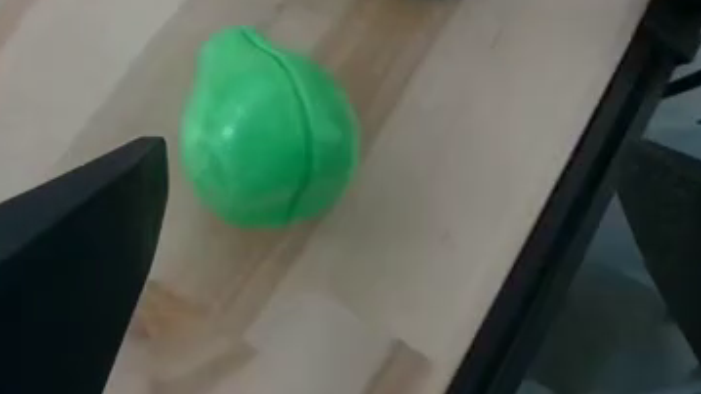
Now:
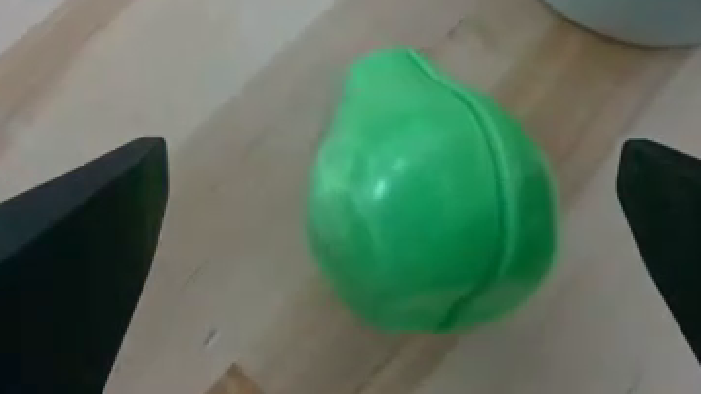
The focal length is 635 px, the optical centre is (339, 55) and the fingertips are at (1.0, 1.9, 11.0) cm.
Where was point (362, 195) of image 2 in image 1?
[214, 137]
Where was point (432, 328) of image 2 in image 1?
[282, 220]
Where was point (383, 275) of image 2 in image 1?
[237, 190]
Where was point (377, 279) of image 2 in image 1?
[234, 194]
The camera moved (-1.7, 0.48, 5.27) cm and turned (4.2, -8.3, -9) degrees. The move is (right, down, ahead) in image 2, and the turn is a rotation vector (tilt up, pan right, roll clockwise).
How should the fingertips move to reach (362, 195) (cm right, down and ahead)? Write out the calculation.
Match in image 1: (214, 137)
Lens distortion: small
Corrected for the turn = (214, 137) rotated by (-4.2, 8.3, 9) degrees = (292, 169)
Shift in x = 292 − 362 = -70 px
Pixels from centre = 292 − 339 = -47 px
Depth = (focal length × move right − pixels from centre × move ahead) / shift = (635 × (-1.7) − (-47) × 5.27) / (-70) = (-1079.5 − (-247.69)) / (-70) = -831.81 / (-70) = 11.9 cm
Right of the camera = (x − centre x) × depth / focal length = (362 − 339) × 11.9 / 635 = 0.4 cm
Down from the camera = (y − centre y) × depth / focal length = (195 − 55) × 11.9 / 635 = 2.6 cm
Offset = (right, down, depth) − fingertips = (0.4, 2.6, 11.9) − (1.0, 1.9, 11.0) = (-0.6, 0.7, 0.9) cm
Would the fingertips close on that exact spot? maybe
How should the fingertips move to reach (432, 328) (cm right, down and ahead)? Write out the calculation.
Match in image 1: (282, 220)
Lens distortion: small
Corrected for the turn = (282, 220) rotated by (-4.2, 8.3, 9) degrees = (344, 266)
Shift in x = 344 − 432 = -88 px
Pixels from centre = 344 − 339 = 5 px
Depth = (focal length × move right − pixels from centre × move ahead) / shift = (635 × (-1.7) − 5 × 5.27) / (-88) = (-1079.5 − 26.35) / (-88) = -1105.85 / (-88) = 12.6 cm
Right of the camera = (x − centre x) × depth / focal length = (432 − 339) × 12.6 / 635 = 1.8 cm
Down from the camera = (y − centre y) × depth / focal length = (328 − 55) × 12.6 / 635 = 5.4 cm
Offset = (right, down, depth) − fingertips = (1.8, 5.4, 12.6) − (1.0, 1.9, 11.0) = (0.8, 3.5, 1.6) cm
Would the fingertips close on that exact spot? no
